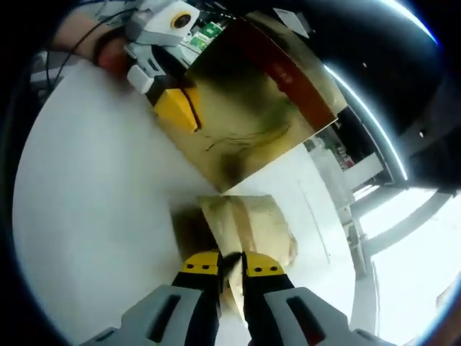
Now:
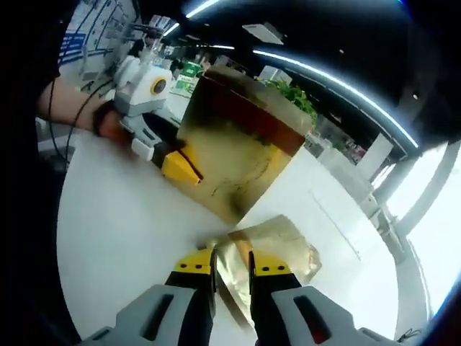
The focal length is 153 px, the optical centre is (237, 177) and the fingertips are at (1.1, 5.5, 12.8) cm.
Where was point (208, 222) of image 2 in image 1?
[193, 181]
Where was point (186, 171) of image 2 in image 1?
[185, 114]
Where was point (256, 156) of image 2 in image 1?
[275, 117]
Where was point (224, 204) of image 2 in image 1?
[216, 164]
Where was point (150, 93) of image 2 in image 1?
[169, 25]
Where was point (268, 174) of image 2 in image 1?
[282, 142]
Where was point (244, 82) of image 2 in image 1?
[288, 37]
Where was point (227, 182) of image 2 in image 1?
[231, 139]
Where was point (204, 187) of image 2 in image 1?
[200, 138]
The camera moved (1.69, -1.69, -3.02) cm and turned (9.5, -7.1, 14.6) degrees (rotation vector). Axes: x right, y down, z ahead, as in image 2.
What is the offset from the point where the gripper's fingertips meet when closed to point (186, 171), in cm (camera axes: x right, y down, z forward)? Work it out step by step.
In image 1: (185, 114)
Lens distortion: too large to triangulate
Depth by eye ≈ 16.8 cm
Right of the camera ≈ -5.8 cm
Down from the camera ≈ -0.7 cm
Offset = (right, down, depth) − fingertips = (-5.8, -0.7, 16.8) − (1.1, 5.5, 12.8) = (-6.9, -6.2, 4.0) cm
Would the fingertips close on that exact spot? no
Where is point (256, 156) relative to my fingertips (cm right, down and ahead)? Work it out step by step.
In image 1: (275, 117)
Lens distortion: small
Corrected for the turn = (275, 117) rotated by (-9.5, 7.1, -14.6) degrees = (280, 133)
Shift in x = 280 − 256 = 24 px
Pixels from centre = 280 − 237 = 43 px
Depth = (focal length × move right − pixels from centre × move ahead) ÷ shift = (153 × 1.69 − 43 × (-3.02)) ÷ 24 = (258.57 − (-129.86)) ÷ 24 = 388.43 ÷ 24 = 16.2 cm
Right of the camera = (x − centre x) × depth ÷ focal length = (256 − 237) × 16.2 ÷ 153 = 2.0 cm
Down from the camera = (y − centre y) × depth ÷ focal length = (156 − 177) × 16.2 ÷ 153 = -2.2 cm
Offset = (right, down, depth) − fingertips = (2.0, -2.2, 16.2) − (1.1, 5.5, 12.8) = (0.9, -7.7, 3.4) cm
Would the fingertips close on that exact spot? no
